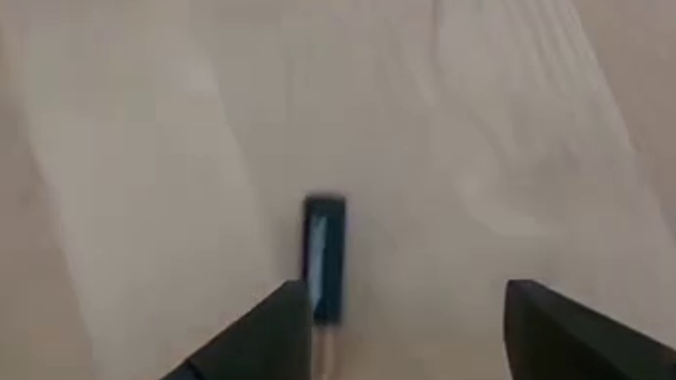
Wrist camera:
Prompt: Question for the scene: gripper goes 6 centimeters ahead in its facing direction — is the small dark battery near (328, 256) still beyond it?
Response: No

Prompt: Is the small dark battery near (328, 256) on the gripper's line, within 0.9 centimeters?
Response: No

